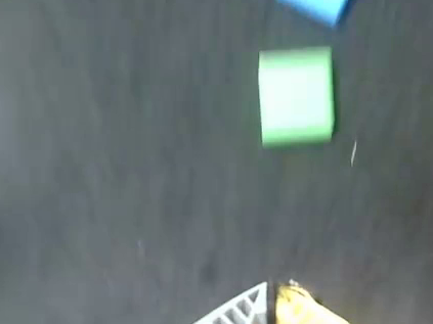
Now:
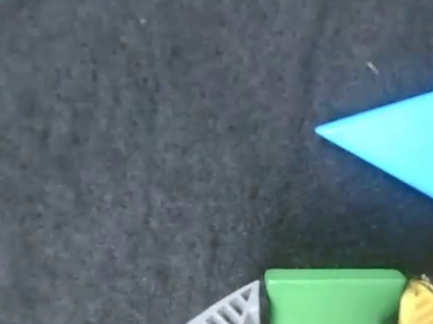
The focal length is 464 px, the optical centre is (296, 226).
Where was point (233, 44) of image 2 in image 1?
out of view
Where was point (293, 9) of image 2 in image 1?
out of view
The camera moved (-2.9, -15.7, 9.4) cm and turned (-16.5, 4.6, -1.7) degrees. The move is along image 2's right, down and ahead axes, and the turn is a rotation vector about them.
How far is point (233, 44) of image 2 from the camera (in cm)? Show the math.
Same point in image 1: out of view, so can't triangulate
Depth by eye ≈ 10.3 cm
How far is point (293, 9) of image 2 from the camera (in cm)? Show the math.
Same point in image 1: out of view, so can't triangulate
Depth by eye ≈ 10.1 cm
